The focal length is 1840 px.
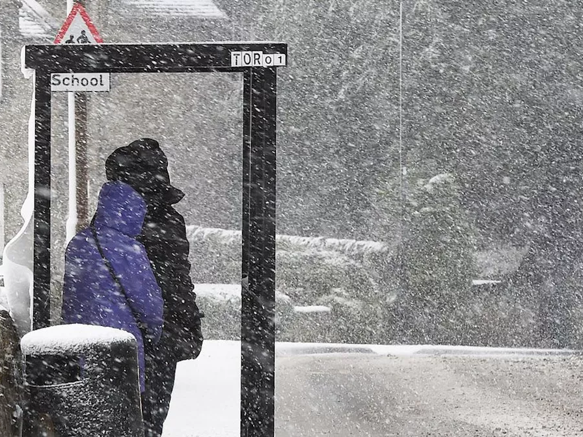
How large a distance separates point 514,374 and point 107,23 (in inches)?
625

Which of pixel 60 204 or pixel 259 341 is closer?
pixel 259 341

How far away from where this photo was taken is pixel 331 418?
16871 millimetres

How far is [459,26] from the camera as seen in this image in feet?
110

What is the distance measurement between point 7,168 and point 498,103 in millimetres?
10489

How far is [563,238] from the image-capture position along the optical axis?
106ft

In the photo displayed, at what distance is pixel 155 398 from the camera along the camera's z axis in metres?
9.16

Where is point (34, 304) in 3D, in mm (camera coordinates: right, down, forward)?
(-1179, 393, 8481)

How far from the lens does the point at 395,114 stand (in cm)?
3469

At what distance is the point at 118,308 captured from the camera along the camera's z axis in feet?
25.9

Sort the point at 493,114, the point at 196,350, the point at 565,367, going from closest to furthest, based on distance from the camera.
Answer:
the point at 196,350
the point at 565,367
the point at 493,114

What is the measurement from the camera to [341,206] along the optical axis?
114ft

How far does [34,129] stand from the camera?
8638 mm

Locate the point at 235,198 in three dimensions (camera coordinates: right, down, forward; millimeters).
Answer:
(-1138, -401, 37242)

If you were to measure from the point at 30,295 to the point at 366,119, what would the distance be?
2670cm

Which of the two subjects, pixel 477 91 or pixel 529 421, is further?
pixel 477 91

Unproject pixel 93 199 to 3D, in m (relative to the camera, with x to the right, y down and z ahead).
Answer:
(-2.81, -0.26, 26.17)

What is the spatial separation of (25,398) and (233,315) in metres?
22.9

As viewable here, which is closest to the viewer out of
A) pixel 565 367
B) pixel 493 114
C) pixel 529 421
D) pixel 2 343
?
pixel 2 343

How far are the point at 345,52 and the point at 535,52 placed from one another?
434cm

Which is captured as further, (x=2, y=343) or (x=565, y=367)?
(x=565, y=367)

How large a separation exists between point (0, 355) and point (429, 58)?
27.3 m

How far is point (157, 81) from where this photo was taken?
39.3 metres
